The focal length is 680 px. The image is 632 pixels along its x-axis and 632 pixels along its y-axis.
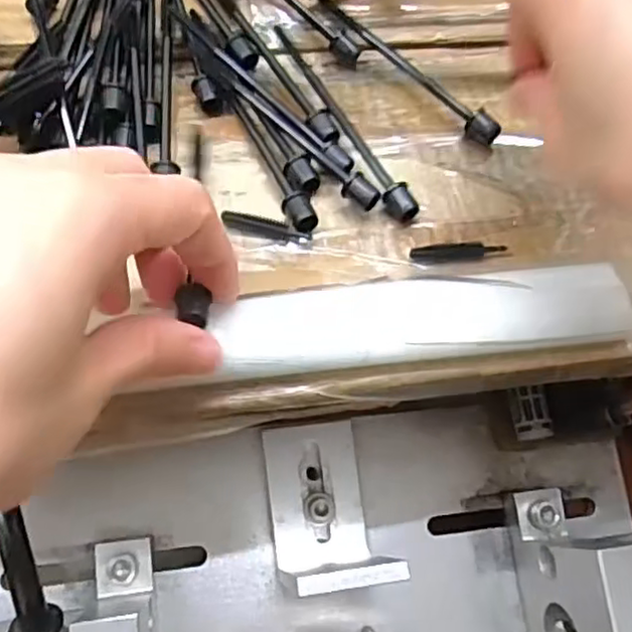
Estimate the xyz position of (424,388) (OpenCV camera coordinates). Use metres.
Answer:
(0.035, 0.024, 0.220)

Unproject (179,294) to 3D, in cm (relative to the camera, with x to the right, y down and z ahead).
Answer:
(-4.0, -0.6, 20.0)

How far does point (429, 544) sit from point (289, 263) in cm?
13.5

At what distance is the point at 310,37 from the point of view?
292 millimetres

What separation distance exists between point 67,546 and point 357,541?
0.114 m

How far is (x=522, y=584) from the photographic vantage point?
0.281 meters

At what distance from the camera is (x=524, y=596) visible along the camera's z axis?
11.03 inches

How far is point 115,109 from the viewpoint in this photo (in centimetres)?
24.8

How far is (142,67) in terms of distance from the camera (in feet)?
0.858

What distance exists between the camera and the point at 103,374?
154 mm

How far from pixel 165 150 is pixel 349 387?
11.4cm

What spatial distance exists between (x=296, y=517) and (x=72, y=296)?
0.167 meters

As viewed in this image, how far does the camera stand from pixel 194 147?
25.8 centimetres

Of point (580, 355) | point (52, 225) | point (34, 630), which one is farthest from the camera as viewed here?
point (580, 355)

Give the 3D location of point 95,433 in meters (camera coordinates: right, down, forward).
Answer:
(-0.067, 0.036, 0.206)

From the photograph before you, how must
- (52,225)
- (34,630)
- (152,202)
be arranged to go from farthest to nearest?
(34,630) > (152,202) > (52,225)

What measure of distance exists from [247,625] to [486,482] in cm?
11.5

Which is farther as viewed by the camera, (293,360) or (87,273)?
(293,360)

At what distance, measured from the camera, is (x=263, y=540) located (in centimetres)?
27.2

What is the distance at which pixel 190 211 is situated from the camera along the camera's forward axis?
0.550 ft

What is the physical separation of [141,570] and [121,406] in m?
0.082

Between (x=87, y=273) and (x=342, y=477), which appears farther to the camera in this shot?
(x=342, y=477)

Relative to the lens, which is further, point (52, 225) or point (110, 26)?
point (110, 26)
